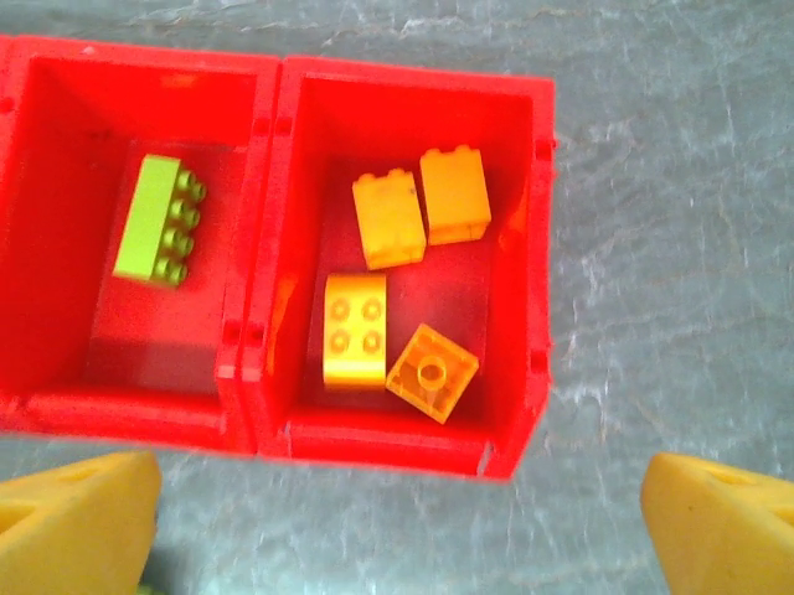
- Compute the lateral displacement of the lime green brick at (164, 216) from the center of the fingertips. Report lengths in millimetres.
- left 121 mm
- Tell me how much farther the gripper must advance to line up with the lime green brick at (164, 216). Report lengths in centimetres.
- 16.9 cm
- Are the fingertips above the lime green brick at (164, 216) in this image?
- no
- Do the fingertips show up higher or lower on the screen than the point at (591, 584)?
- higher
